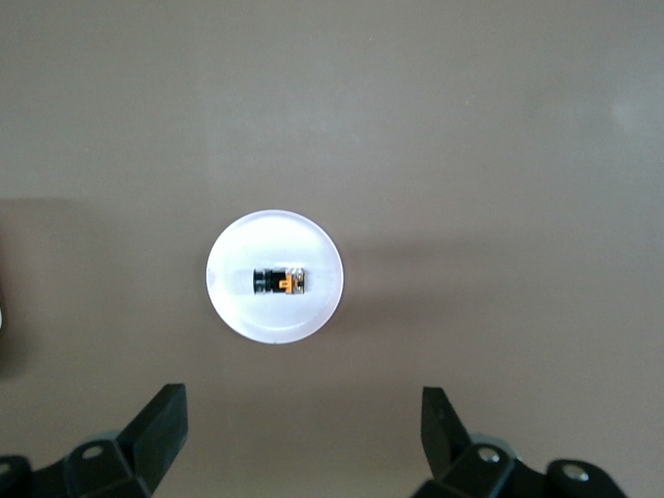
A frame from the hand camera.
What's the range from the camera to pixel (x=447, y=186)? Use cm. 54.5 cm
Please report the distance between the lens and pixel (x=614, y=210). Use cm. 55.3 cm
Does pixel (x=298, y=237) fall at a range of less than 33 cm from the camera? No
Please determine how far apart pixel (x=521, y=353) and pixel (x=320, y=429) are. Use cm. 31.9 cm
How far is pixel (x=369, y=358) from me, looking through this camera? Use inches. 23.0 in
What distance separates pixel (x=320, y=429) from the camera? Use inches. 23.7 in
